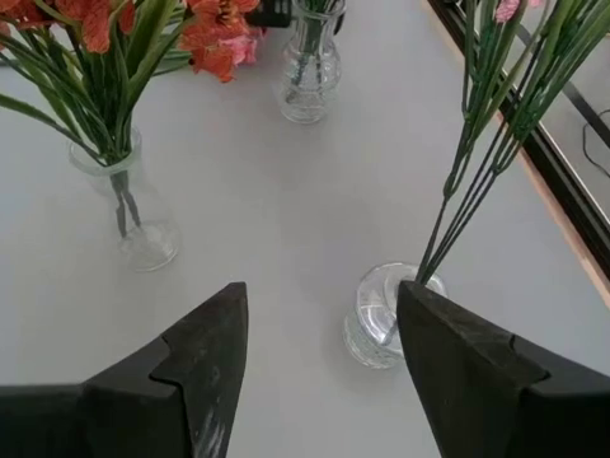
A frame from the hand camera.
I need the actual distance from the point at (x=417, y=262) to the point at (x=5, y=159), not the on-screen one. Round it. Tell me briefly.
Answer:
Roughly 43 centimetres in a straight line.
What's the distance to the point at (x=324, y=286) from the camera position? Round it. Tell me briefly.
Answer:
38 centimetres from the camera.
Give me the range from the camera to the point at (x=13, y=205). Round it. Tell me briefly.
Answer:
I'd say 38 centimetres.
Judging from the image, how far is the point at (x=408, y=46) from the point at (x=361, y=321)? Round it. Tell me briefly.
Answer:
~43 centimetres
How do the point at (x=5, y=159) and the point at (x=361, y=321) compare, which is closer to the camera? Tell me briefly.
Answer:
Closer: the point at (x=361, y=321)
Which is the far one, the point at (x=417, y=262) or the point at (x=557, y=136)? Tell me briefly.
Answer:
The point at (x=557, y=136) lies farther out.
